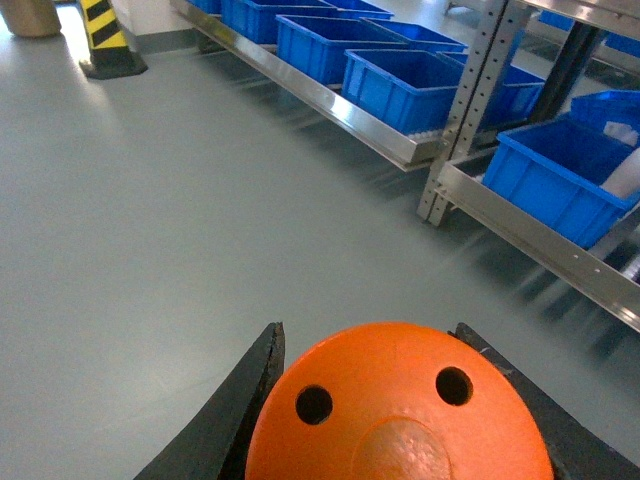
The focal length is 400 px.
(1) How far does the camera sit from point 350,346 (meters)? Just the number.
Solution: 0.07
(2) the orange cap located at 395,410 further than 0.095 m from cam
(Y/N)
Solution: N.
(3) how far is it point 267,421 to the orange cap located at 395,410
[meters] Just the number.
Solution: 0.02
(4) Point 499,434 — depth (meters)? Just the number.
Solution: 0.07
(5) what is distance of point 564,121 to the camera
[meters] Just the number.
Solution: 1.37
